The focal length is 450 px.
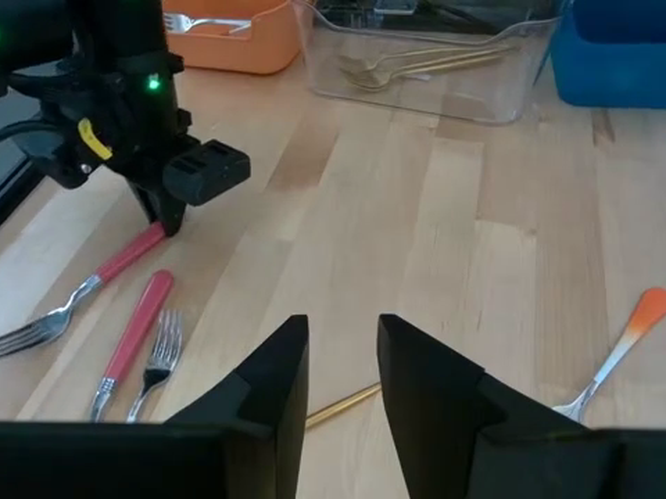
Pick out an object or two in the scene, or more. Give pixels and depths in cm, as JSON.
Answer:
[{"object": "thin gold utensil", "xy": [336, 406], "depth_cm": 29.0}]

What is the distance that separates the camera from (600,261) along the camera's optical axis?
0.350 m

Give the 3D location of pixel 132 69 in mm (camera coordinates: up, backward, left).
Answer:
(116, -279, 129)

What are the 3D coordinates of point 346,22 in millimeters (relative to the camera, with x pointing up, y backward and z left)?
(293, -582, -16)

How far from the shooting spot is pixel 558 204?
1.266 feet

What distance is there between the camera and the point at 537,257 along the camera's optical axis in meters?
0.355

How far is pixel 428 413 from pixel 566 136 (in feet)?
1.428

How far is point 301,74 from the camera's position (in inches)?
20.93

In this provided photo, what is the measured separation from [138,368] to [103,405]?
3.3cm

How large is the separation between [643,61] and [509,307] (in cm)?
26.7

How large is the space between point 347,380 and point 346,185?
0.607ft

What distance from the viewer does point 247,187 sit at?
0.420 m

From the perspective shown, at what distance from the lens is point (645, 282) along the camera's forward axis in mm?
337

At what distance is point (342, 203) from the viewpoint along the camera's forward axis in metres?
0.401

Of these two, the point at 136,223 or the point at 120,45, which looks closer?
the point at 120,45

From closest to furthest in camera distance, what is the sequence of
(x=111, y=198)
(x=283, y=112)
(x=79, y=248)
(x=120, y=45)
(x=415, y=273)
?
(x=120, y=45)
(x=415, y=273)
(x=79, y=248)
(x=111, y=198)
(x=283, y=112)

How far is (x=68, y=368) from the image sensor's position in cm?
31.6

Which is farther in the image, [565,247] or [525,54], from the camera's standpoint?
[525,54]
